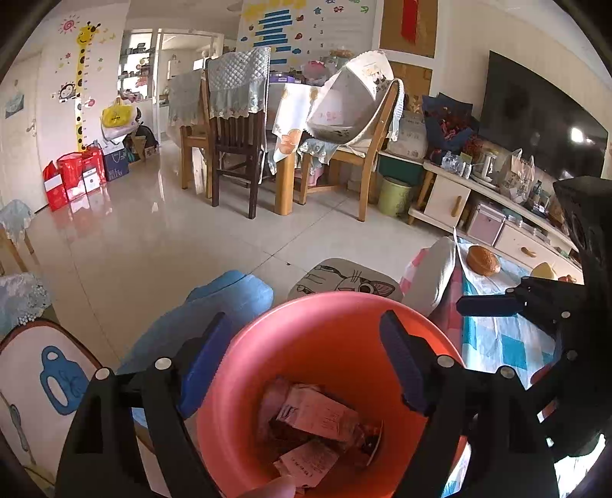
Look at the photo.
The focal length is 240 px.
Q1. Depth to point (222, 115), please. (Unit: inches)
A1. 38.9 inches

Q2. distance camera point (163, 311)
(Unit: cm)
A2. 76.4 centimetres

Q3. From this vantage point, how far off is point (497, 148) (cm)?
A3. 111.4 centimetres

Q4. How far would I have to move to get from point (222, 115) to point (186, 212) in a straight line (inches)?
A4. 26.8 inches

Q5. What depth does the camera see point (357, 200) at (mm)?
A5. 1727 millimetres

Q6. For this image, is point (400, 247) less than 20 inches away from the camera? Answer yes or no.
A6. no

